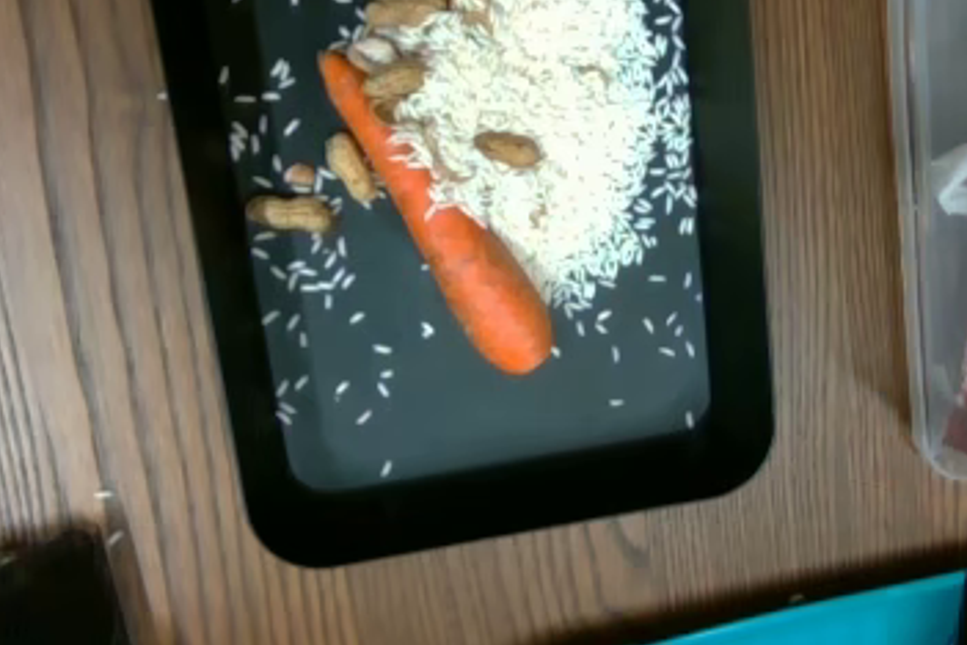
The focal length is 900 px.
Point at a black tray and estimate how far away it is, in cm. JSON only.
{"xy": [489, 453], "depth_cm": 34.6}
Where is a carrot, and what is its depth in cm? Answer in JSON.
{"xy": [494, 301], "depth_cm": 31.2}
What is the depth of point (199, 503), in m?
0.330
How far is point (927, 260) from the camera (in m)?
0.353
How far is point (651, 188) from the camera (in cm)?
33.5
